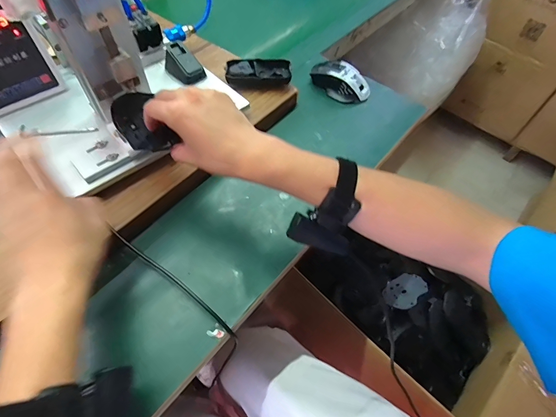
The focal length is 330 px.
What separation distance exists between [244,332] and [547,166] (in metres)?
1.691

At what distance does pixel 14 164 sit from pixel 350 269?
679mm

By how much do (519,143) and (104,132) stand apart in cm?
179.2

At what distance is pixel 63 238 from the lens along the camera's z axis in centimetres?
31.1

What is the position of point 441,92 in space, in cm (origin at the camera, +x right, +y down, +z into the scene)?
(56.3, -40.1, 114.7)

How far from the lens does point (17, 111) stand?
0.490m

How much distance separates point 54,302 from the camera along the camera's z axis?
0.279m

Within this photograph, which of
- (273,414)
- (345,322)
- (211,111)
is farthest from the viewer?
(345,322)

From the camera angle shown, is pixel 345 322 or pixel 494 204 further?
pixel 494 204

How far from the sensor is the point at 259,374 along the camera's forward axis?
48.4cm

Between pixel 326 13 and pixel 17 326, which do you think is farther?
pixel 326 13

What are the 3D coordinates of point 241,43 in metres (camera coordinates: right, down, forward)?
(-0.169, -0.769, 1.553)

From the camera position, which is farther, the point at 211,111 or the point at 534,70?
the point at 534,70

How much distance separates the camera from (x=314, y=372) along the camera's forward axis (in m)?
0.489

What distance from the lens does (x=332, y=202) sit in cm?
33.4

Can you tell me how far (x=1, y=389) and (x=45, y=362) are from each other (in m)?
0.029

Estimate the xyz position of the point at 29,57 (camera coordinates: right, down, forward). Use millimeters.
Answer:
(-339, -206, 453)

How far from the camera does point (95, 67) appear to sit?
39.0 cm

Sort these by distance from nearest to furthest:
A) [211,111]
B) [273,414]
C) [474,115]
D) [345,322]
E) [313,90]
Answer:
[211,111] → [273,414] → [313,90] → [345,322] → [474,115]

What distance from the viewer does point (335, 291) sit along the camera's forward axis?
77.9 centimetres

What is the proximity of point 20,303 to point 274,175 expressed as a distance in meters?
0.248

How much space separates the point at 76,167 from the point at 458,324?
0.881 metres

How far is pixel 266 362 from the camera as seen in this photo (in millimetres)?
498
